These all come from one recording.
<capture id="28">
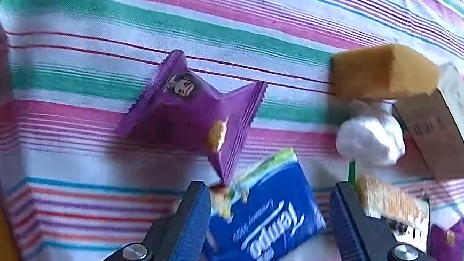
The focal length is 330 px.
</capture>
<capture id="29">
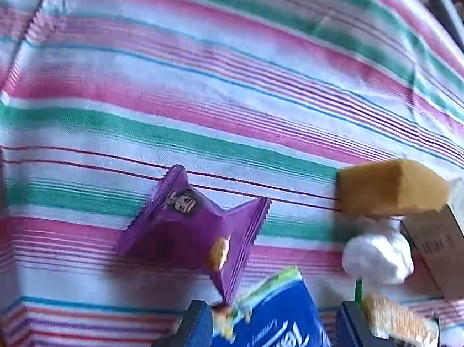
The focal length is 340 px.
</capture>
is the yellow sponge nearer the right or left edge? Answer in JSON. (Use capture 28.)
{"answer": "right"}
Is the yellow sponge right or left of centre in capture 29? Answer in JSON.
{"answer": "right"}
